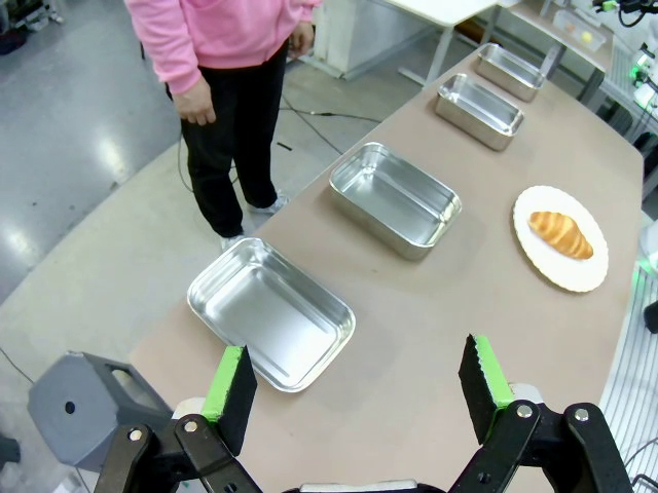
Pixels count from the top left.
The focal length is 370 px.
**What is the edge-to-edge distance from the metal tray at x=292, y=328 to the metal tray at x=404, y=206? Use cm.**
11.9

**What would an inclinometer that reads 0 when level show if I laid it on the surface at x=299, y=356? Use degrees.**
1

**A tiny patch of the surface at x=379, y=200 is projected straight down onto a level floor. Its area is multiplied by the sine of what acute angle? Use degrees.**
89

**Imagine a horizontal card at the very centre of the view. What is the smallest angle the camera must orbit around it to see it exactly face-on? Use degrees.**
31

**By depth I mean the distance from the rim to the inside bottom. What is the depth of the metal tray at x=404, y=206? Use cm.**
5.3

